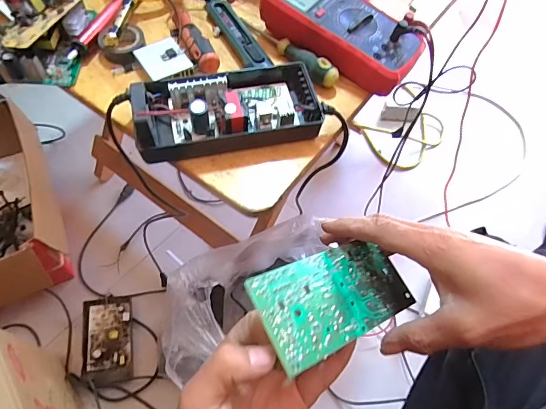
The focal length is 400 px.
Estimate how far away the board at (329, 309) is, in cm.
29.3
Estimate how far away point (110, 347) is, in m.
0.784
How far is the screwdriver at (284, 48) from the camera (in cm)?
45.7
